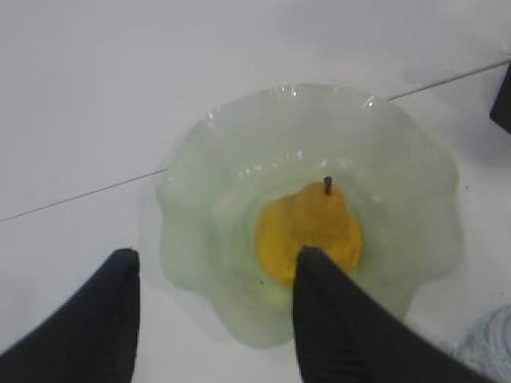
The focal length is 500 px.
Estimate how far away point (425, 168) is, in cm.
37.0
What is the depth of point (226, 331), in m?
0.369
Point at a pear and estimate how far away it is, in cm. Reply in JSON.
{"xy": [309, 231], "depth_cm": 32.5}
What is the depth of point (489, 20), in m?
0.508
